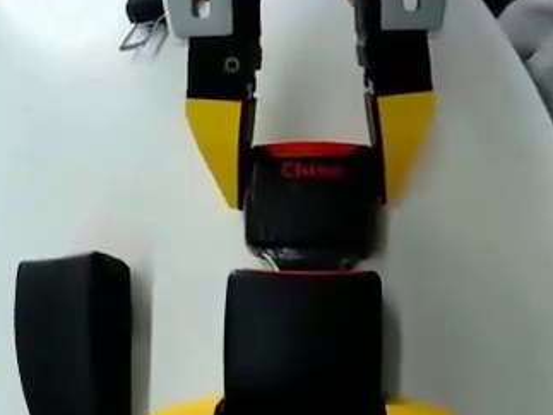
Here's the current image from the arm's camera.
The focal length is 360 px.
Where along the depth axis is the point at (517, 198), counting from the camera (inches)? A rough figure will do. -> 6
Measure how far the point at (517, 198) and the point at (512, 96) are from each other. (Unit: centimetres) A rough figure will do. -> 7
